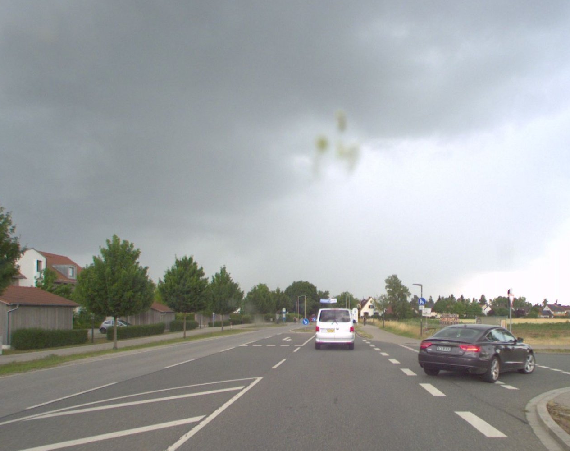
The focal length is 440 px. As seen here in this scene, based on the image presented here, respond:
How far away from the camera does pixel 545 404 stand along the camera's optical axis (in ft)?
21.6

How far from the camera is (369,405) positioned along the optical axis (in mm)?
6857

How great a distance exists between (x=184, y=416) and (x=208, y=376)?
473 cm

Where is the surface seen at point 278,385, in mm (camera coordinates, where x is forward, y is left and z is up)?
(9335, 158, -3496)

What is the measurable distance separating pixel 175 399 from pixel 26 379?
19.0 ft

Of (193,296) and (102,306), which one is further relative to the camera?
(193,296)

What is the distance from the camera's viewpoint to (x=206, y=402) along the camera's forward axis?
746 cm

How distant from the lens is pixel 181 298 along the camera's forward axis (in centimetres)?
3750

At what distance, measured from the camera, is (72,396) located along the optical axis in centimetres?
857

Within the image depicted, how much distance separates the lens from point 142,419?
637 centimetres

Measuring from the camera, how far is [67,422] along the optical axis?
6386 millimetres

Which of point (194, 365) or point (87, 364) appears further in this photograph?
point (87, 364)

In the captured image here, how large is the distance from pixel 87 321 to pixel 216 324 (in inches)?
693

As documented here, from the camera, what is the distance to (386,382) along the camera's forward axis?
9487 millimetres

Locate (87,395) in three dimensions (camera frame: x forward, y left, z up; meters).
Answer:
(8.64, 3.90, -3.34)

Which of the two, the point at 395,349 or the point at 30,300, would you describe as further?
the point at 30,300

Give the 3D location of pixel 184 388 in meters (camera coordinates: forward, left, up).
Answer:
(9.08, 2.13, -3.43)

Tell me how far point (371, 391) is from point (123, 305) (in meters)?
20.9

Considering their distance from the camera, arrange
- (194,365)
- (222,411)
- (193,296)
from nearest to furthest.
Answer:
(222,411) < (194,365) < (193,296)

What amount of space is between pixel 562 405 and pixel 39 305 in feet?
103

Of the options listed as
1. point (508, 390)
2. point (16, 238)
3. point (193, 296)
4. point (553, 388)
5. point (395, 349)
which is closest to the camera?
point (508, 390)

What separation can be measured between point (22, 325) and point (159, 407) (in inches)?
1039

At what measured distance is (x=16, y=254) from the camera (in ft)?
56.3
